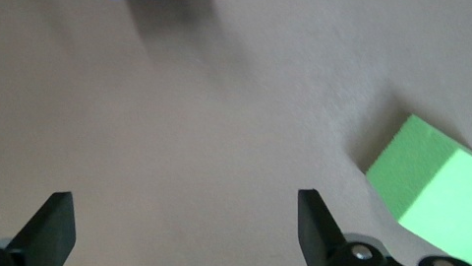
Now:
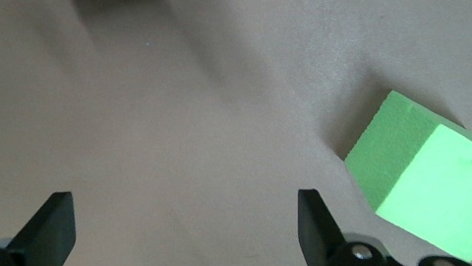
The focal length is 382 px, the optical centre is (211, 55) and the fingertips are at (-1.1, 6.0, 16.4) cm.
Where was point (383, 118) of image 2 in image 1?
[403, 139]
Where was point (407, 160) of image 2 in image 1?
[428, 178]
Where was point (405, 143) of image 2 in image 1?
[426, 163]
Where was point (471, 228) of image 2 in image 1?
out of view
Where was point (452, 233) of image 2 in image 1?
[463, 243]
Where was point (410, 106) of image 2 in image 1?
[430, 131]
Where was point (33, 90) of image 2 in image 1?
[88, 95]
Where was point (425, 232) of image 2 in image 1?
[439, 242]
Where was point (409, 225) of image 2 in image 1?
[426, 234]
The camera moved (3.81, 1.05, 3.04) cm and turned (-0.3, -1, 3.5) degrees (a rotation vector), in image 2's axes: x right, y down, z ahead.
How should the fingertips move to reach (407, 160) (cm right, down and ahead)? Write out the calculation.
In image 1: (428, 178)
Lens distortion: small
Corrected for the turn = (428, 178) rotated by (0.3, 1, -3.5) degrees = (444, 163)
Disparity in x = 444 - 407 = 37 px
Pixels from centre = 444 - 211 = 233 px
Depth = (focal length * move right - pixels from centre * move ahead) / disparity = (382 * 3.81 - 233 * 3.04) / 37 = (1455.42 - 708.32) / 37 = 747.1 / 37 = 20.2 cm
Right of the camera = (x - centre x) * depth / focal length = (407 - 211) * 20.2 / 382 = 10.4 cm
Down from the camera = (y - centre y) * depth / focal length = (160 - 55) * 20.2 / 382 = 5.6 cm
From the fingertips = (right, down, depth) - fingertips = (10.4, 5.6, 20.2) - (-1.1, 6.0, 16.4) = (11.5, -0.4, 3.8) cm
Between the fingers? no
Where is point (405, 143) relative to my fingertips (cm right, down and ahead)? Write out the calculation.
In image 1: (426, 163)
Lens distortion: small
Corrected for the turn = (426, 163) rotated by (0.3, 1, -3.5) degrees = (441, 148)
Disparity in x = 441 - 405 = 36 px
Pixels from centre = 441 - 211 = 230 px
Depth = (focal length * move right - pixels from centre * move ahead) / disparity = (382 * 3.81 - 230 * 3.04) / 36 = (1455.42 - 699.2) / 36 = 756.22 / 36 = 21.0 cm
Right of the camera = (x - centre x) * depth / focal length = (405 - 211) * 21.0 / 382 = 10.7 cm
Down from the camera = (y - centre y) * depth / focal length = (143 - 55) * 21.0 / 382 = 4.8 cm
From the fingertips = (right, down, depth) - fingertips = (10.7, 4.8, 21.0) - (-1.1, 6.0, 16.4) = (11.8, -1.2, 4.6) cm
Between the fingers? no
